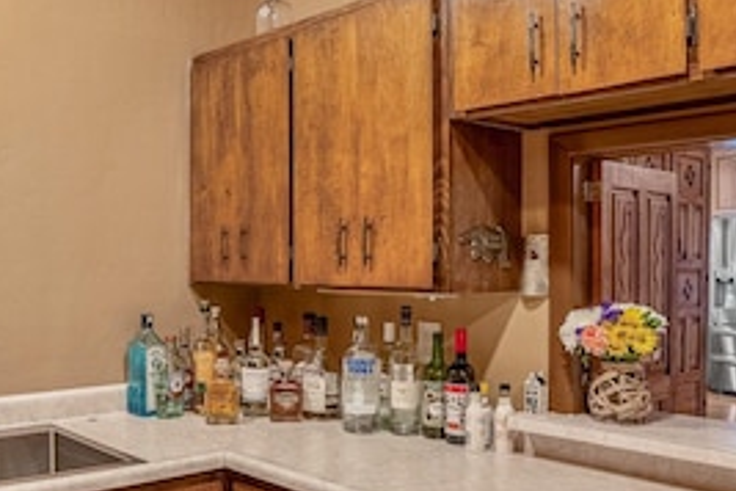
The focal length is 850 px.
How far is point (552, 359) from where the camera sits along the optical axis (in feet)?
7.85

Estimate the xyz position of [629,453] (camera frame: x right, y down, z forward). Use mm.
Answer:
(576, 482, 2108)

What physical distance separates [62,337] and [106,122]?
0.72 meters

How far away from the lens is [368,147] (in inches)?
93.9

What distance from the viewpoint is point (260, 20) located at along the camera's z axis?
286 centimetres

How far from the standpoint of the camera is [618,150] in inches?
90.0

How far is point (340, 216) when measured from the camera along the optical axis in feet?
8.04

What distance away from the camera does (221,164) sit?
281 centimetres

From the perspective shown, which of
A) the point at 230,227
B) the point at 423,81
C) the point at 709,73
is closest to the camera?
the point at 709,73

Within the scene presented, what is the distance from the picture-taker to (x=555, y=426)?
2227 millimetres

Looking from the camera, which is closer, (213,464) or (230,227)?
(213,464)

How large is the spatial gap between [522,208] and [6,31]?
1.60 meters

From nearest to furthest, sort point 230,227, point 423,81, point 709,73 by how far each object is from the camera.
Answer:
point 709,73 < point 423,81 < point 230,227

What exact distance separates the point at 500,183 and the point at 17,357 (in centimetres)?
150

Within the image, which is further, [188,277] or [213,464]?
[188,277]

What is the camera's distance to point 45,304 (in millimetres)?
2519

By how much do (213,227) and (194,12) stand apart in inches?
30.9

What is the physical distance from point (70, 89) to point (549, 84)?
1.46 meters

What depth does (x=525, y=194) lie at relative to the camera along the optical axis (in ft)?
8.03

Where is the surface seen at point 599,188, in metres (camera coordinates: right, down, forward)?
(0.57, -0.14, 2.38)

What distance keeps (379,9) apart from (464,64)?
325 mm

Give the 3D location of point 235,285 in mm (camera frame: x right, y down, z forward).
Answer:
(-494, 147, 3062)

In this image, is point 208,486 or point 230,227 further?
point 230,227
